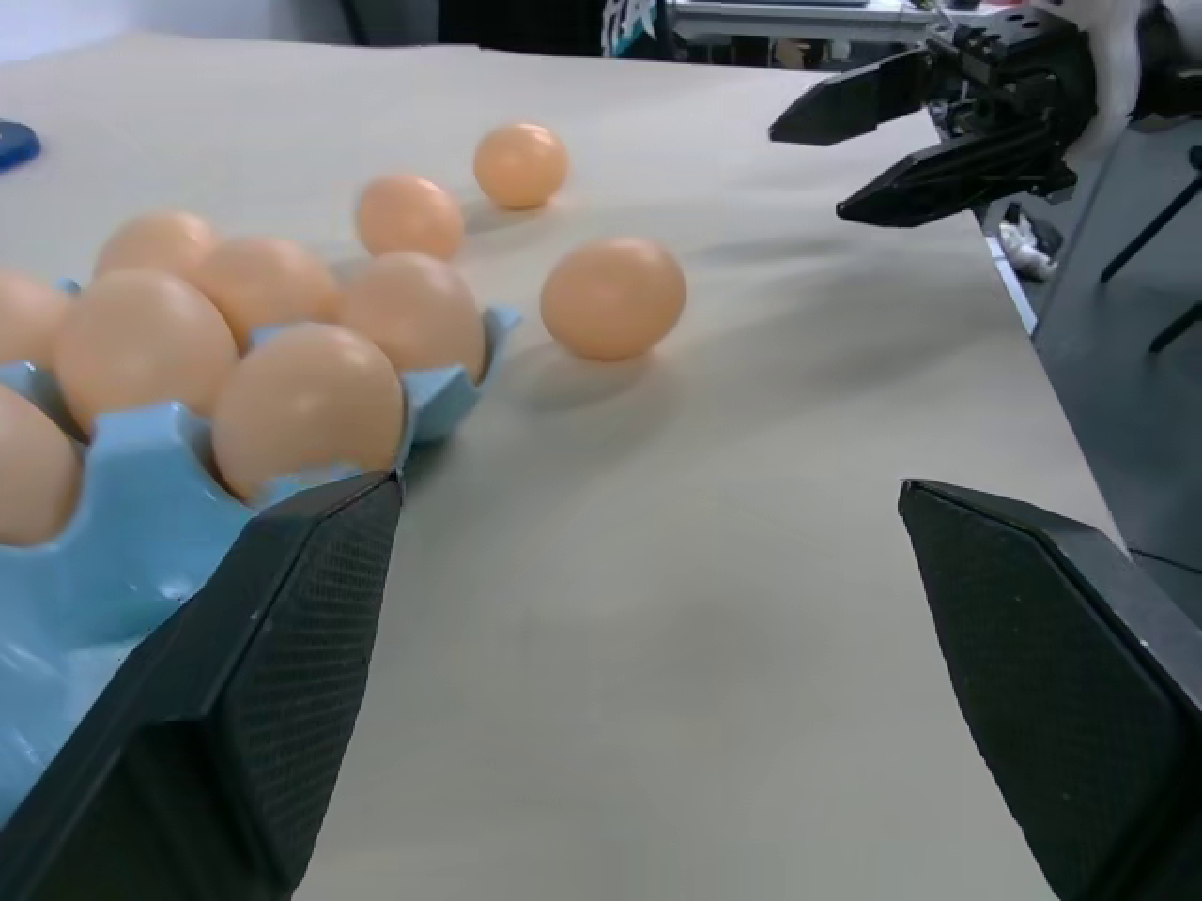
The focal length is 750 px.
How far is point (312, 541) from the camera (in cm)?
7.3
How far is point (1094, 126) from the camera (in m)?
0.270
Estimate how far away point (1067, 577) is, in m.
0.069
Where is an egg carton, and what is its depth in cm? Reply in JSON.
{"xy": [153, 526], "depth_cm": 15.9}
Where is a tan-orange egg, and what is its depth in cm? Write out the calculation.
Position in the image: (310, 402)
Edge pixels: (213, 425), (399, 385)
Size in pixels = sqrt((399 - 213)^2 + (425 - 385)^2) = 190 px
True size: about 4.1 cm
Depth = focal length * true size / size in pixels = 750 * 4.1 / 190 = 16.2 cm
